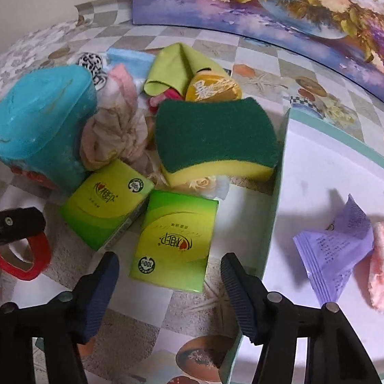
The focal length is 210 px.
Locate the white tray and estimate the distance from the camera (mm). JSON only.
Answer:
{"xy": [328, 178], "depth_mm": 181}

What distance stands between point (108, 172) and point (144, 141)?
0.148ft

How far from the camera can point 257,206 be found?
168mm

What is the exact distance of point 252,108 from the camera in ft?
0.570

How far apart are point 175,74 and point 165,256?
0.546 ft

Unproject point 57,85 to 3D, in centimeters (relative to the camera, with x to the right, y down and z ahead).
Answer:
(-8.3, -7.0, 10.1)

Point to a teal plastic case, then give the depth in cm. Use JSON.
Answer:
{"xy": [40, 119], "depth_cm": 9.3}

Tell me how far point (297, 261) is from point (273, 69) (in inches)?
9.99

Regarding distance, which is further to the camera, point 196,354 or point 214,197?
point 214,197

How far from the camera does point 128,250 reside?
14.9cm

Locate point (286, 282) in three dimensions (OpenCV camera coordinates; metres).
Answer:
(0.075, 0.068, 0.142)

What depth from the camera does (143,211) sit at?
0.533ft

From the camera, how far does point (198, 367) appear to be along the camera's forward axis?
0.115 meters

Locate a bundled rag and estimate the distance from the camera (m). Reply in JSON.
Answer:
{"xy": [115, 137], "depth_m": 0.130}

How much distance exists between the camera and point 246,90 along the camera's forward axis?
0.226 meters

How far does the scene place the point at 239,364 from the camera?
0.116 meters

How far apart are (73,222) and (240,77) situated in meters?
0.247

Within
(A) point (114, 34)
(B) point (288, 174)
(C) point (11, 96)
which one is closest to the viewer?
(C) point (11, 96)

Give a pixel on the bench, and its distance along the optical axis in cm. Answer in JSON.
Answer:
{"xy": [129, 322], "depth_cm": 12.7}

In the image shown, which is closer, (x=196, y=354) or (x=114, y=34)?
(x=196, y=354)

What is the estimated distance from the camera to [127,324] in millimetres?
126

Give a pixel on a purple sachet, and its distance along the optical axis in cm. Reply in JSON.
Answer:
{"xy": [335, 250], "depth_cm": 11.7}
